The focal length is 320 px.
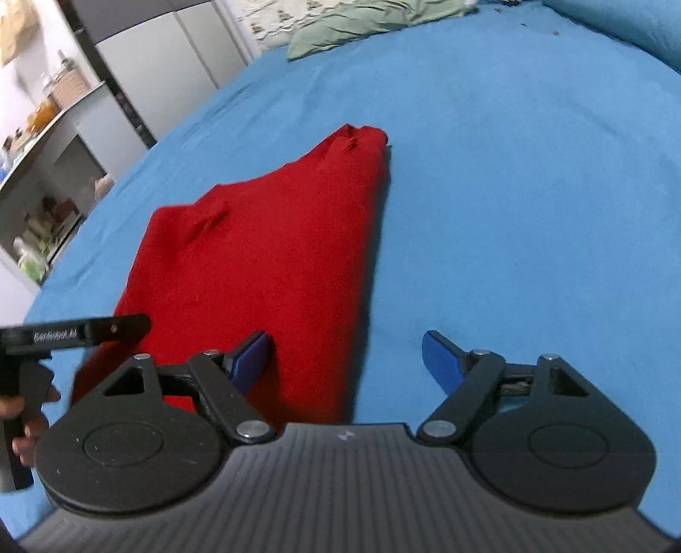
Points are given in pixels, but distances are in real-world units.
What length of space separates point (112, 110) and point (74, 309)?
2.449ft

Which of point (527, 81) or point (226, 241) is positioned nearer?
point (226, 241)

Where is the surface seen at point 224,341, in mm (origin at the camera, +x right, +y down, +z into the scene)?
(-61, 37, 149)

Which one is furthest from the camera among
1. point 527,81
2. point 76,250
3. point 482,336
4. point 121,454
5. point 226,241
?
point 76,250

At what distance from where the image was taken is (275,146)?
0.33 metres

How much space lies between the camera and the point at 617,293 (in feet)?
0.34

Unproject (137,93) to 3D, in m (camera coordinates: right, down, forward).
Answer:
(-0.685, -0.574, 0.760)

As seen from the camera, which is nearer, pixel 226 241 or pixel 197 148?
pixel 226 241

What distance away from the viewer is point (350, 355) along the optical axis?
13.2cm

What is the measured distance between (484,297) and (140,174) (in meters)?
0.63

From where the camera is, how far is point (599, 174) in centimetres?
15.0

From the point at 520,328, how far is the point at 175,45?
139.4 cm

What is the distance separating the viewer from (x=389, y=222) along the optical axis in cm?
18.3

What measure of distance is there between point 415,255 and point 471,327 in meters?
0.05

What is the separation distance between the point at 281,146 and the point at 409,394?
293 millimetres

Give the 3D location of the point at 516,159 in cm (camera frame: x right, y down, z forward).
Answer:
(11.7, -7.4, 18.5)

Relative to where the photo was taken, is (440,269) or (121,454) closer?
(121,454)

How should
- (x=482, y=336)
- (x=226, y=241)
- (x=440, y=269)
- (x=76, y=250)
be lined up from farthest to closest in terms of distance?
(x=76, y=250)
(x=226, y=241)
(x=440, y=269)
(x=482, y=336)

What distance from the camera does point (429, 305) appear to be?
14.1 centimetres

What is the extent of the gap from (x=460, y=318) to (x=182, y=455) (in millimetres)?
118

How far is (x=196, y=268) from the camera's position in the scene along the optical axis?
0.632 feet

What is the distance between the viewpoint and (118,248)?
0.33 m

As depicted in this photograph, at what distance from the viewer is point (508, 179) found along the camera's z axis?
17.5 cm
